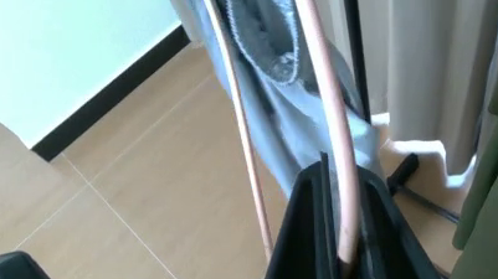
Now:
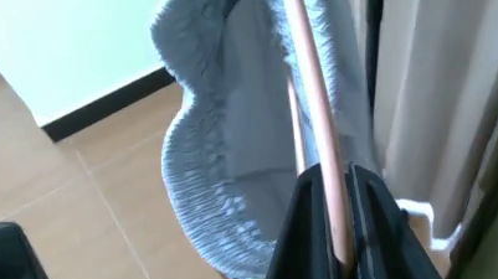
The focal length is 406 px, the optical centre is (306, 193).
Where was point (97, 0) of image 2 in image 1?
[53, 5]
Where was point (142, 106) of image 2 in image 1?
[126, 105]
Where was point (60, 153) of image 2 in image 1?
[56, 170]
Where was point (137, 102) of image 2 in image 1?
[120, 102]
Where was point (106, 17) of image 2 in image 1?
[67, 21]
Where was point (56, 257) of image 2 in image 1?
[78, 273]
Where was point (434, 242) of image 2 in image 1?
[449, 179]
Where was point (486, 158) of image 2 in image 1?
[490, 82]
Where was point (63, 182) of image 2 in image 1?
[67, 199]
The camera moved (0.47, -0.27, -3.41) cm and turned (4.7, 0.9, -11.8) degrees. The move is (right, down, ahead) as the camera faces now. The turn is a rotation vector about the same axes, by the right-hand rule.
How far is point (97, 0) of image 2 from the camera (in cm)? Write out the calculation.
Same point in image 1: (53, 5)
Lens distortion: small
Without the rotation = (53, 5) rotated by (-4.7, -0.9, 11.8) degrees = (93, -4)
Parallax in x = 93 − 97 = -4 px, too small to triangulate
Depth by eye ≈ 149.7 cm
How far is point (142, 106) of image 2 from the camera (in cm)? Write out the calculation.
Same point in image 1: (126, 105)
Lens distortion: small
Without the rotation = (126, 105) rotated by (-4.7, -0.9, 11.8) degrees = (140, 104)
Parallax in x = 140 − 142 = -2 px, too small to triangulate
Depth by eye ≈ 167.7 cm
